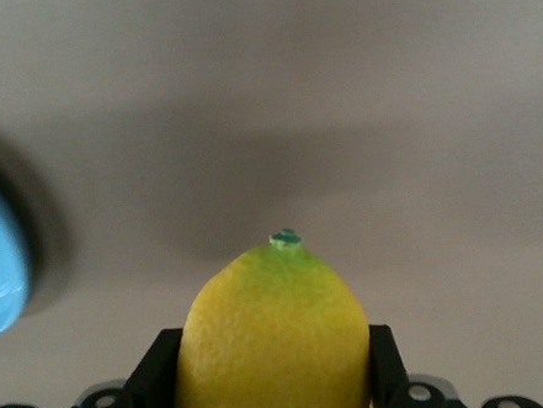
pixel of the lemon = (272,354)
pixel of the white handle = white handle not visible
